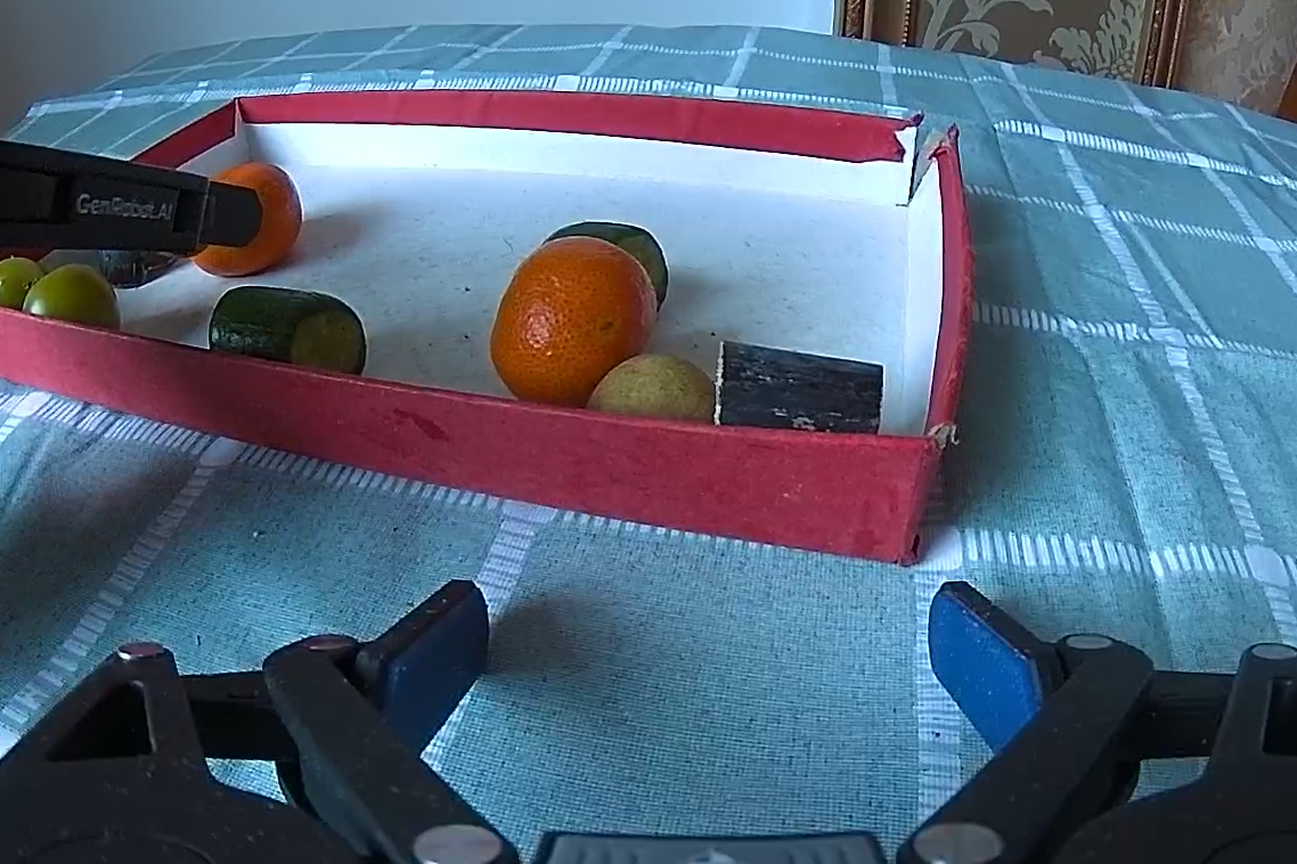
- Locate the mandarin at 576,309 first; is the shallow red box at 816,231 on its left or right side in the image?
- right
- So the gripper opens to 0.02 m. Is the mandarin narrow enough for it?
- no
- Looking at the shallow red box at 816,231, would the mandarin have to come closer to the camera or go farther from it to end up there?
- farther
